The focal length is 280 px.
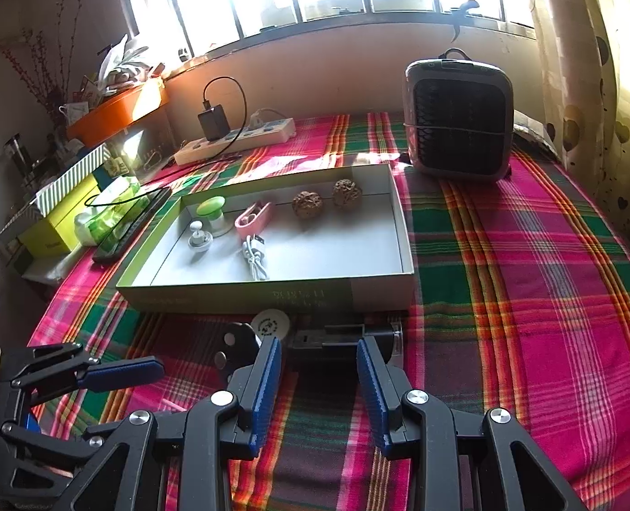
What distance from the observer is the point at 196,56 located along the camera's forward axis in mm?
512

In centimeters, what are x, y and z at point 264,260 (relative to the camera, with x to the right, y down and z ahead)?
(-4.3, 0.4, 24.1)

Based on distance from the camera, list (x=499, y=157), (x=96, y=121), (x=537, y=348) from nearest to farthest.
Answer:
(x=537, y=348) < (x=499, y=157) < (x=96, y=121)

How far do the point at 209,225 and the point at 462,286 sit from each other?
26.5 cm

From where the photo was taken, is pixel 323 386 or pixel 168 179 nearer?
pixel 323 386

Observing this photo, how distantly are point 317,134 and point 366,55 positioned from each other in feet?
0.680

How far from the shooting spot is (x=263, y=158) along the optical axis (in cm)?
42.4

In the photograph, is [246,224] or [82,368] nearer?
[82,368]

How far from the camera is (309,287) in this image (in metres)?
0.167

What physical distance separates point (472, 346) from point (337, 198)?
6.66 inches

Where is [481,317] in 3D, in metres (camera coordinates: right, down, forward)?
(0.111, 0.040, 0.160)

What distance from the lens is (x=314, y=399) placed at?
147mm

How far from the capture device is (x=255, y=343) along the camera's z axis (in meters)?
0.154

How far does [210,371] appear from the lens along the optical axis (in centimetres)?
17.2

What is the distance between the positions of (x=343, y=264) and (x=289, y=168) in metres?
0.206

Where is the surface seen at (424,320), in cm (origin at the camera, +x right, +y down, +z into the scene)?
(7.1, 4.1, 16.9)

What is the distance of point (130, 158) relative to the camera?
20.38 inches

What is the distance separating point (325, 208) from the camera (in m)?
0.277

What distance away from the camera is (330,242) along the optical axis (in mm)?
241

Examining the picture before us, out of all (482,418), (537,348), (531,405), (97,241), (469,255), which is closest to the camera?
(482,418)

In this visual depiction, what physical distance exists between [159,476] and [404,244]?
0.623 ft

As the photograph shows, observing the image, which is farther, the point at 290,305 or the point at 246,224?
the point at 246,224

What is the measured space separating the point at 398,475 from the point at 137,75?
743mm
